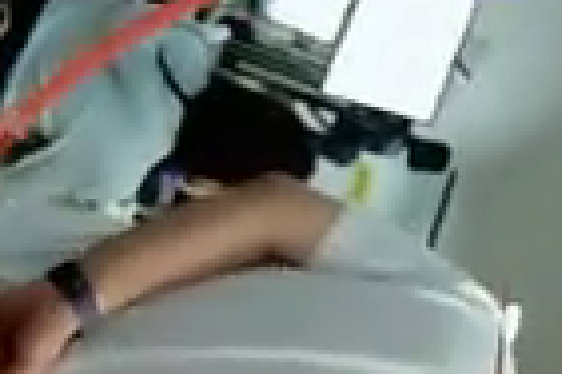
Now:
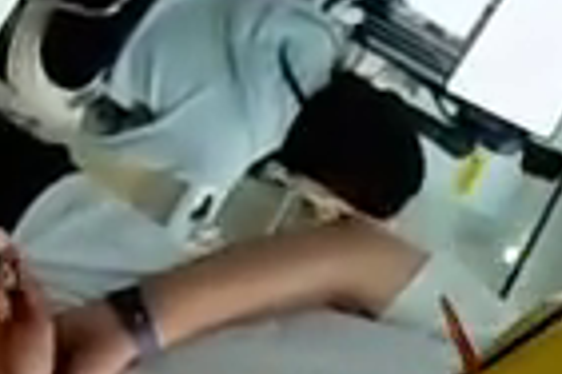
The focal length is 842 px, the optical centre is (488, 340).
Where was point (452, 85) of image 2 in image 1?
[326, 91]
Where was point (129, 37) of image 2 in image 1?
[12, 68]
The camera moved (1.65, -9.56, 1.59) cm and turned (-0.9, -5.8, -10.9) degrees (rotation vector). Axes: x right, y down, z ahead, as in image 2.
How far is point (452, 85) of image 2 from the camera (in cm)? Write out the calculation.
Same point in image 1: (326, 91)
Lens distortion: too large to triangulate
Estimated depth ~ 237.0 cm
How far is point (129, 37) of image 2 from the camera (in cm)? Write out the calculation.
Same point in image 1: (12, 68)
Lens distortion: too large to triangulate
Estimated depth ~ 109.5 cm
